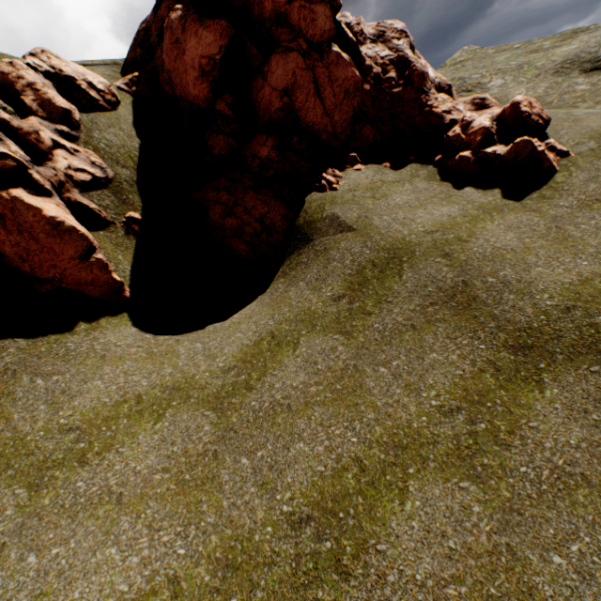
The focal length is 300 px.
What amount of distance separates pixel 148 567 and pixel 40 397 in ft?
13.5

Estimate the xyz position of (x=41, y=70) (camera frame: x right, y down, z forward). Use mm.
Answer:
(-7849, -6966, 9117)

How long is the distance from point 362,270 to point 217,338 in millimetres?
3992

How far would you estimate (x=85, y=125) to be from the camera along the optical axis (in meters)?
9.52

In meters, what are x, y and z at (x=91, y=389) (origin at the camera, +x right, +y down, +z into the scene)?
(-4.38, 1.86, 6.30)

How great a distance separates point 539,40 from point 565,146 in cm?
5301

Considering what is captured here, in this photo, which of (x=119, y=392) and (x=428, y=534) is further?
(x=119, y=392)

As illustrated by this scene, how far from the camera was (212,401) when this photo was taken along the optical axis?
6043 millimetres

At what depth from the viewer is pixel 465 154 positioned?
9281mm

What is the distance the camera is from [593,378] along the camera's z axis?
16.3ft

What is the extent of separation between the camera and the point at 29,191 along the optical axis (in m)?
7.13

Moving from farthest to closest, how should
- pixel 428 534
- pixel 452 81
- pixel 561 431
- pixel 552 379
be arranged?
pixel 452 81
pixel 552 379
pixel 561 431
pixel 428 534

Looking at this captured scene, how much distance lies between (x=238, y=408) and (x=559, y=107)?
94.1 feet

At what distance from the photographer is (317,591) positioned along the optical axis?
13.0 ft

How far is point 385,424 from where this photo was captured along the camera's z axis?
204 inches

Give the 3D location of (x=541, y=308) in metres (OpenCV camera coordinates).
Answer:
(4.60, 0.15, 5.73)

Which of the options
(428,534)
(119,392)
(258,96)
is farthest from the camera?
(258,96)

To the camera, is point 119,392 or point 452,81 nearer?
point 119,392

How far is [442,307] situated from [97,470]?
7.15 m

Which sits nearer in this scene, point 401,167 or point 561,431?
point 561,431

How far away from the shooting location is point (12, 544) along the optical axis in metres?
4.38

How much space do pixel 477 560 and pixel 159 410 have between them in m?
5.61

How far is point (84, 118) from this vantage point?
9609 millimetres
